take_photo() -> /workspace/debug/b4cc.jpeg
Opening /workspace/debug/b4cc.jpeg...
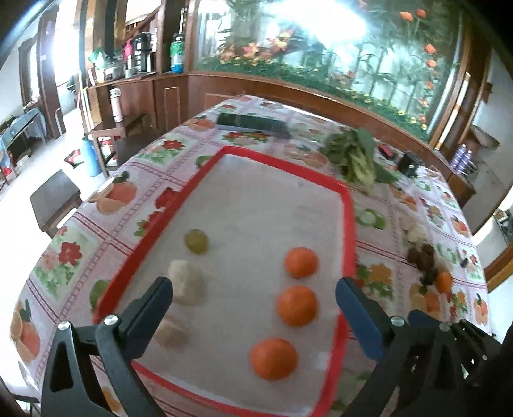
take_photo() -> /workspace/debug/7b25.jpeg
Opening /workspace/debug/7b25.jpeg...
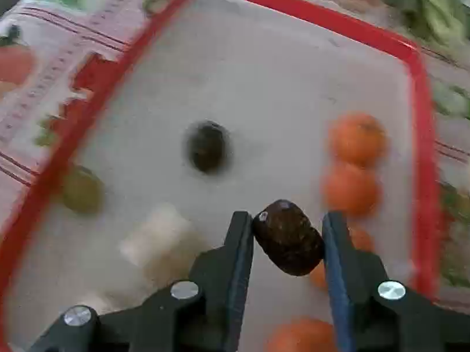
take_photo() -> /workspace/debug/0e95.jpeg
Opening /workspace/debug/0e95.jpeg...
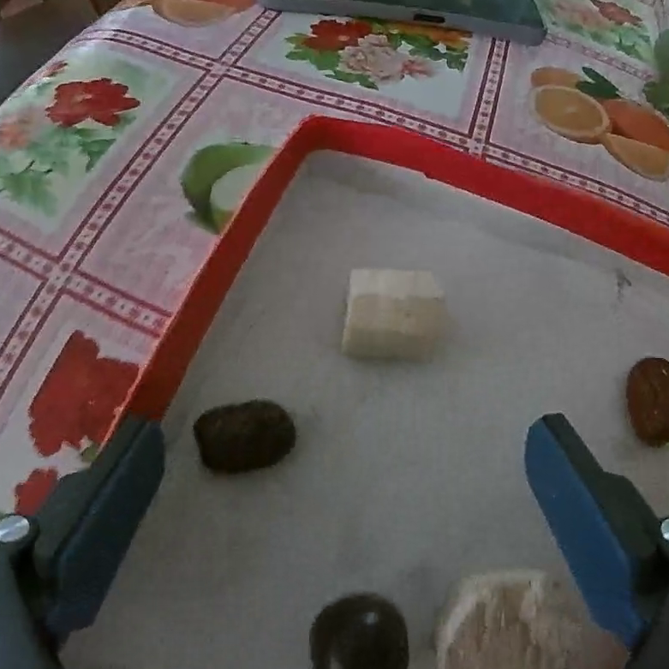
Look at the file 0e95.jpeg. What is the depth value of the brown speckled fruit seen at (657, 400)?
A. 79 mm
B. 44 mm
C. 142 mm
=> C. 142 mm
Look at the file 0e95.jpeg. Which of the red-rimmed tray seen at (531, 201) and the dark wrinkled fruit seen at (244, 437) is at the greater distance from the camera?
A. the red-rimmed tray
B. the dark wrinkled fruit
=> A. the red-rimmed tray
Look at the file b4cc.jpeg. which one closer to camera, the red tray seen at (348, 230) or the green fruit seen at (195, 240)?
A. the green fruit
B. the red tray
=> A. the green fruit
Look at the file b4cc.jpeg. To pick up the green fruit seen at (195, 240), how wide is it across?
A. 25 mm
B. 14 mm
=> A. 25 mm
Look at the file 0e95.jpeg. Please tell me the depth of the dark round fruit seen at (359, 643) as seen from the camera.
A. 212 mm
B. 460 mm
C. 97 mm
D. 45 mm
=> C. 97 mm
